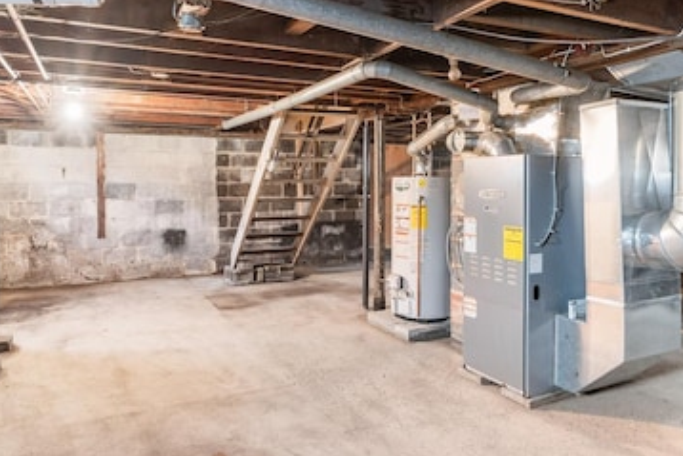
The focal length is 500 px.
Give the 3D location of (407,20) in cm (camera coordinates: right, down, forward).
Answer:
(30, -99, 233)

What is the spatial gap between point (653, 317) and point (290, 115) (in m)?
3.24

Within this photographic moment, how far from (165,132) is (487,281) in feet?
14.9

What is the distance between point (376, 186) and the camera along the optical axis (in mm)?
4928

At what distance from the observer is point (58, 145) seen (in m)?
5.71

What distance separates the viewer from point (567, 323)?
10.4 ft

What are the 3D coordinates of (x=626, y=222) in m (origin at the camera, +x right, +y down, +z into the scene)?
(1.51, -0.05, 2.88)

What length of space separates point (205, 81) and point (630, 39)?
2785 mm

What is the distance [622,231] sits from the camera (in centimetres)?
290

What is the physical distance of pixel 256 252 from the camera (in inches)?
251

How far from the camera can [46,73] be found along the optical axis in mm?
3213

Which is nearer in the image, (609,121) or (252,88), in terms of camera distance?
(609,121)

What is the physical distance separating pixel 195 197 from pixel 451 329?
150 inches

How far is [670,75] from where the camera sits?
2.75 meters

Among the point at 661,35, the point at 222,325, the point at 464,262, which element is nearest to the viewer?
the point at 661,35

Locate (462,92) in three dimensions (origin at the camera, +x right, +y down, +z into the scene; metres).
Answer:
(0.79, -0.92, 3.39)

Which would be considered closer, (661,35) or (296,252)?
(661,35)

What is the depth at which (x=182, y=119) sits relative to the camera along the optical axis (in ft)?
18.6

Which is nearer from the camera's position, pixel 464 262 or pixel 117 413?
pixel 117 413

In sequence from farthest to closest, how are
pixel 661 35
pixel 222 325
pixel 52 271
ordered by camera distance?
pixel 52 271
pixel 222 325
pixel 661 35

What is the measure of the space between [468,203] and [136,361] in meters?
2.52

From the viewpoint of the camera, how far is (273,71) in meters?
3.53

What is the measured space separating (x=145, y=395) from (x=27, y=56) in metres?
2.16
